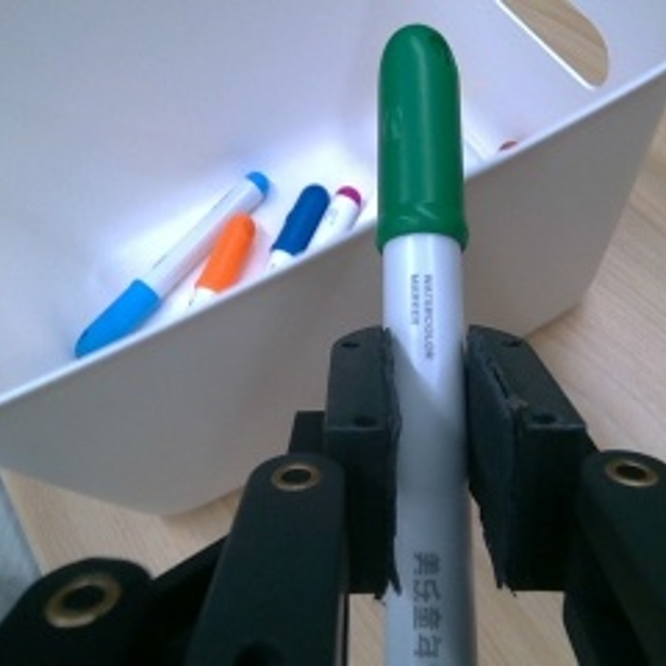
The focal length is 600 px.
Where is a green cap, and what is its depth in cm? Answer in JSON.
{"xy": [420, 170], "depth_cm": 11.9}
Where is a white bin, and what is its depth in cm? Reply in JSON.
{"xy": [48, 120], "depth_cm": 27.1}
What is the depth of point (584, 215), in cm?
20.5
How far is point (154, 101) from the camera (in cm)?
29.0
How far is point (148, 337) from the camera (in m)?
0.14
